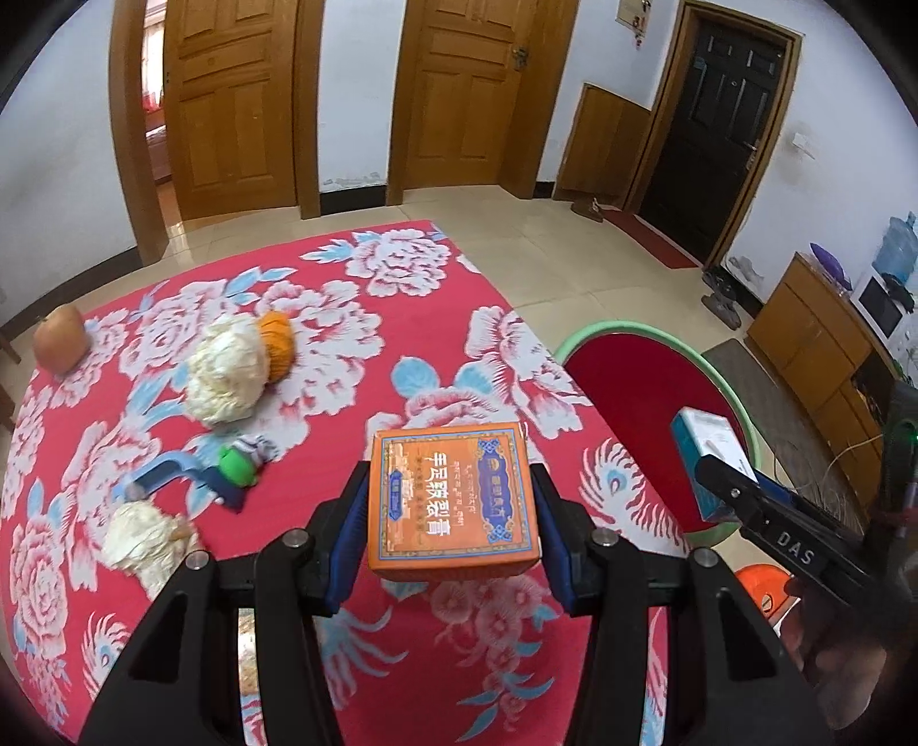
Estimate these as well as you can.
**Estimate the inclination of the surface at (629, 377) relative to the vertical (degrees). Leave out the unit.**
2

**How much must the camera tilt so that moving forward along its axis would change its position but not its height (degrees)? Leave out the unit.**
47

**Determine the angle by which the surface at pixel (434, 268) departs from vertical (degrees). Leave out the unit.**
90

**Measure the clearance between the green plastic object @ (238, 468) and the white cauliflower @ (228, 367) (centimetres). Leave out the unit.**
1.6

